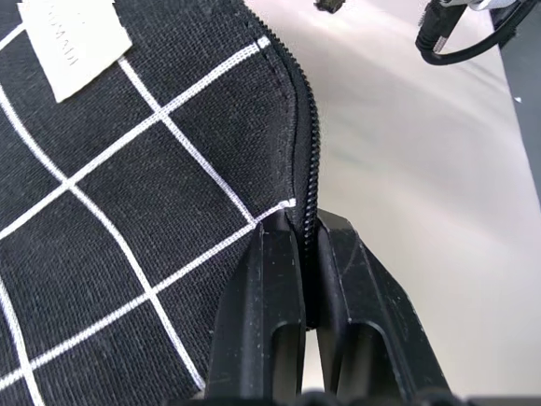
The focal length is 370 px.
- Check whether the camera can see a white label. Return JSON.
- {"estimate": true}
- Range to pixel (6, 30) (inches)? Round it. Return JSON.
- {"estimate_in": 5}
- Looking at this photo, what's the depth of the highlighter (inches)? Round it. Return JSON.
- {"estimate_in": null}
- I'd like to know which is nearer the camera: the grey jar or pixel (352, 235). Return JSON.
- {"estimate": null}
